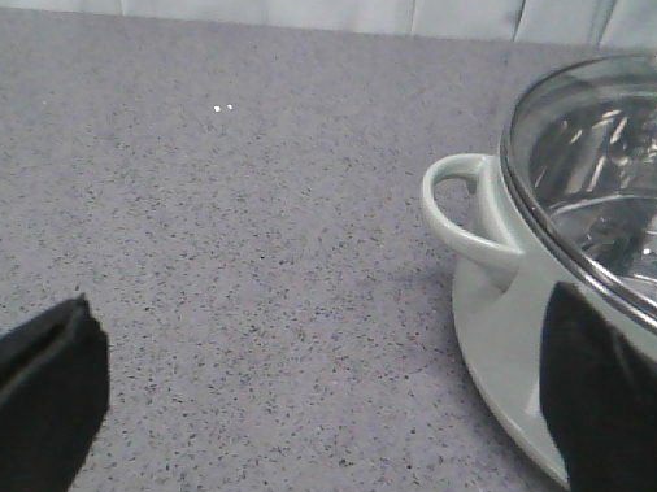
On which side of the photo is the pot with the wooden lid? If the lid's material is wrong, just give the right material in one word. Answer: Glass
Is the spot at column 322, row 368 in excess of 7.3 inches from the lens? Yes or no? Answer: yes
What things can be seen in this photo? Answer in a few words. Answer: A lidded pot, a speckled countertop, and dark gripper fingers
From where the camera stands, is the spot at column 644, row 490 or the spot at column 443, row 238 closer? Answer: the spot at column 644, row 490
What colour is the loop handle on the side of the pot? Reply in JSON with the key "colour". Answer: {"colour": "white"}
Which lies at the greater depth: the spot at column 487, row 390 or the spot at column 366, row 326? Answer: the spot at column 366, row 326
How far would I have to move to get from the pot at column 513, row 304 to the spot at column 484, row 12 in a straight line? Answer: 19.7 inches
